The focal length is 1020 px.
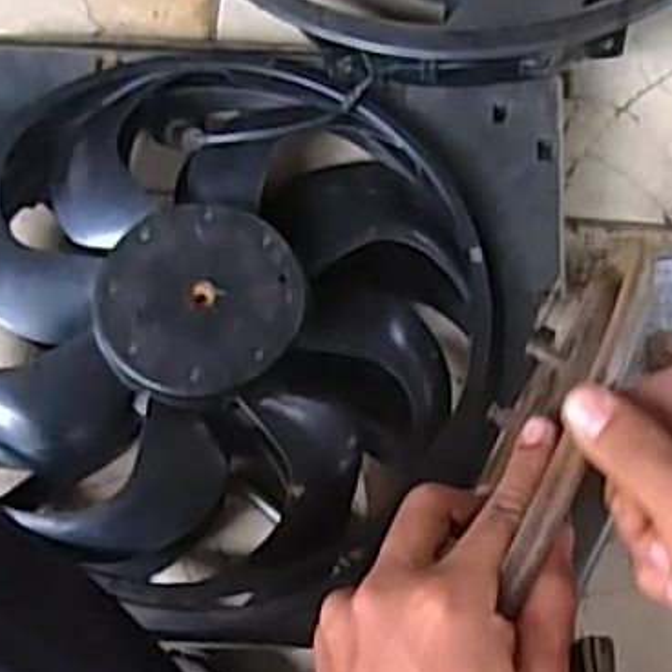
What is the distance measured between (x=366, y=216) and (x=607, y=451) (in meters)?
0.386

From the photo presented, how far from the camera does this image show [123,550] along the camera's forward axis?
650 millimetres

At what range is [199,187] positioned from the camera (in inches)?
28.98

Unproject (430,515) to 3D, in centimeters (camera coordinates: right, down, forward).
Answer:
(3.6, 6.9, 38.6)

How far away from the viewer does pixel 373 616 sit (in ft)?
1.158

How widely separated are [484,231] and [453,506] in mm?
362

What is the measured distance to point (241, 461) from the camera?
72.8cm

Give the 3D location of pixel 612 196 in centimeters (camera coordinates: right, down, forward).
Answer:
(21.7, -10.9, 78.1)

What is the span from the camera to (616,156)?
78.7 centimetres

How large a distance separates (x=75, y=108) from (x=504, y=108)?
1.008ft

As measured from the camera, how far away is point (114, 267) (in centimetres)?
67.5

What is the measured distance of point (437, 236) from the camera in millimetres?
711

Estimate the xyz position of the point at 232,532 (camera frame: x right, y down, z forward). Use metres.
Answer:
(-0.073, 0.141, 0.740)

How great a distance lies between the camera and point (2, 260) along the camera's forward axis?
0.699 metres

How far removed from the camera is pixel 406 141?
720 mm
